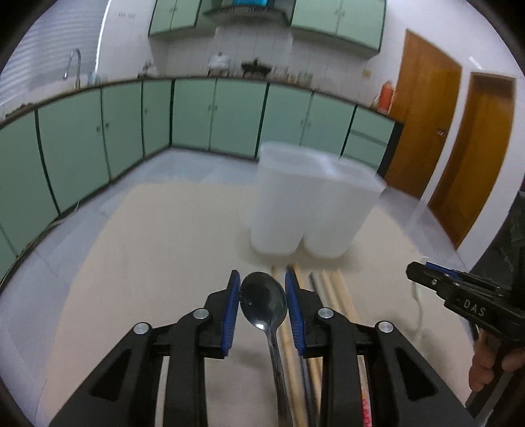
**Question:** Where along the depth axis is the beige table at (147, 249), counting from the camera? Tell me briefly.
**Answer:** I'd estimate 22.5 cm.

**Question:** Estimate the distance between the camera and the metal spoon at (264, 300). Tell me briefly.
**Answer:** Estimated at 10.8 cm.

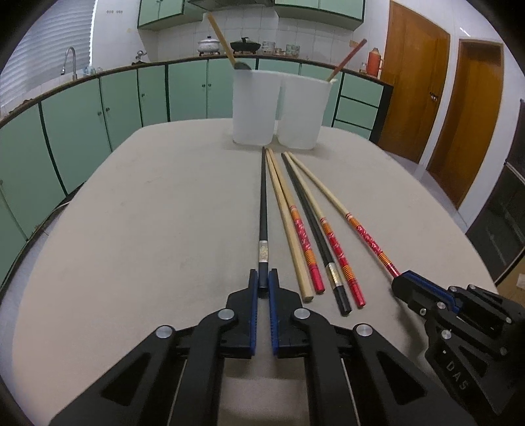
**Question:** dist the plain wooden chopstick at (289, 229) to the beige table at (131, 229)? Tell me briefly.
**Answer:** 14.1 cm or so.

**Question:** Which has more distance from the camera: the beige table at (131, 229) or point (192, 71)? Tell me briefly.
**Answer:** Point (192, 71) is further.

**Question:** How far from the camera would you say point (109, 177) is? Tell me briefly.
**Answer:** About 21.5 cm from the camera.

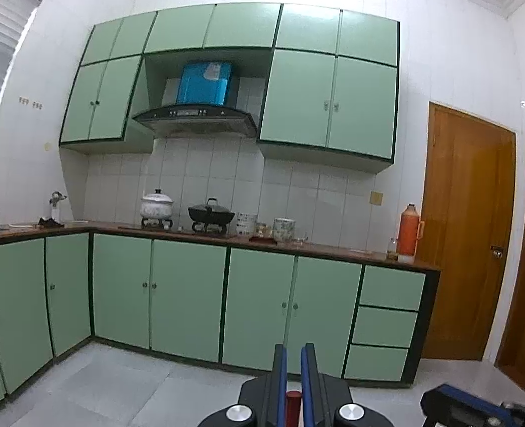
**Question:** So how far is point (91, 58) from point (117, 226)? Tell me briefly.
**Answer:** ~136.0 cm

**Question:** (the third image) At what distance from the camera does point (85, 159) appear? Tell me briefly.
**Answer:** Depth: 228.2 cm.

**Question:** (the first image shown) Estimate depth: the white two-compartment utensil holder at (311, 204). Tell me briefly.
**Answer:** Close to 21.2 cm.

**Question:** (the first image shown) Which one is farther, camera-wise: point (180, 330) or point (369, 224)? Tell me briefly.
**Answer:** Point (369, 224), by depth.

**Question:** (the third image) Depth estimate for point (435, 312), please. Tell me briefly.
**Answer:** I'd estimate 198.9 cm.

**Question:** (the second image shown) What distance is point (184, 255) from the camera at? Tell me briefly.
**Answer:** About 14.4 cm from the camera.

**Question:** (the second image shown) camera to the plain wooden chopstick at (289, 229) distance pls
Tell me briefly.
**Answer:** It's about 16.7 cm away.

